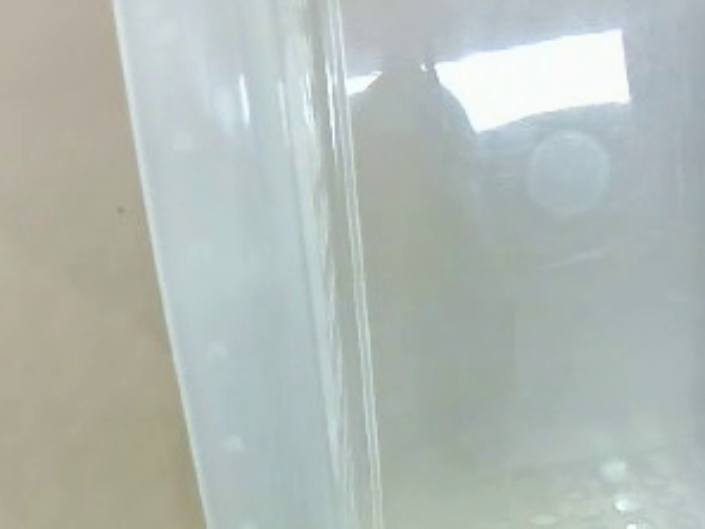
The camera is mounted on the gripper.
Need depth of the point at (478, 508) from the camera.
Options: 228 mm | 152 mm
228 mm
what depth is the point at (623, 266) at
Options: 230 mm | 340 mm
230 mm
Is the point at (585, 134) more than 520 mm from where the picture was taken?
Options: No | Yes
No
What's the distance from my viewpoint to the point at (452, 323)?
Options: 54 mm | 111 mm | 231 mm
231 mm
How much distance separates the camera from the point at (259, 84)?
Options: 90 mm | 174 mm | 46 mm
90 mm
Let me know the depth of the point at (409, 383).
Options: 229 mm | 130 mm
229 mm
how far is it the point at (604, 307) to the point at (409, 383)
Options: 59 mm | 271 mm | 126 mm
59 mm
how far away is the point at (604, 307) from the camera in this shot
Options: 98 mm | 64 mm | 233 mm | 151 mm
233 mm
